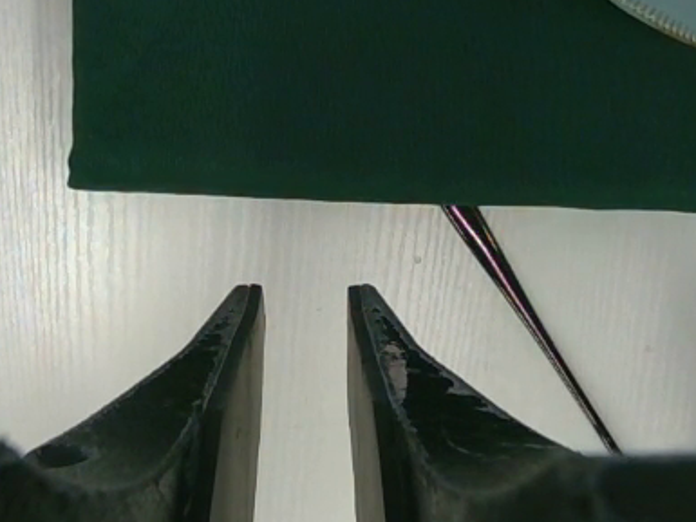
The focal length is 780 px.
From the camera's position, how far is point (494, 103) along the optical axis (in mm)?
266

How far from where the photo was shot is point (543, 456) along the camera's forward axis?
0.076m

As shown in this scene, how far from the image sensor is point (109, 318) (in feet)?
0.901

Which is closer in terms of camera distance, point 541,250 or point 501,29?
point 501,29

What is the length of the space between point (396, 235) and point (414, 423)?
0.660 ft

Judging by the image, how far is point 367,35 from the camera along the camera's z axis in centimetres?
25.4

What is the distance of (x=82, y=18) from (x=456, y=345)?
17.6 cm

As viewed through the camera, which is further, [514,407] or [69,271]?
[514,407]

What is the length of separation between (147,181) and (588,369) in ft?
0.600

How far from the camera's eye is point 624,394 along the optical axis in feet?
1.043

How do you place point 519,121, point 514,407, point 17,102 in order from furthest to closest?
point 514,407 → point 519,121 → point 17,102

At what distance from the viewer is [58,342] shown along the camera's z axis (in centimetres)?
27.4

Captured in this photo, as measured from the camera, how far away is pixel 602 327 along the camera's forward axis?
1.009 feet

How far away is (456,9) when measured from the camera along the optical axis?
10.06 inches

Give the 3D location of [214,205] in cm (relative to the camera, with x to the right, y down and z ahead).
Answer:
(-4.7, -2.0, 26.9)

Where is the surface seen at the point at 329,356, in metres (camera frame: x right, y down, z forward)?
(-0.007, 0.035, 0.293)

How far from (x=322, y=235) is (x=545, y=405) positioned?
113mm

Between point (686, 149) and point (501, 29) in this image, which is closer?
point (501, 29)

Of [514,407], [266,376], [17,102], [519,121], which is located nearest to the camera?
[17,102]

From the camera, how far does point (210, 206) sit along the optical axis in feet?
0.882

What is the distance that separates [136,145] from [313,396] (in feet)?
0.375

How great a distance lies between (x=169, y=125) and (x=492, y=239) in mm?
123

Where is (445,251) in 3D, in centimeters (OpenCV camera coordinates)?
(3.5, -0.4, 28.8)
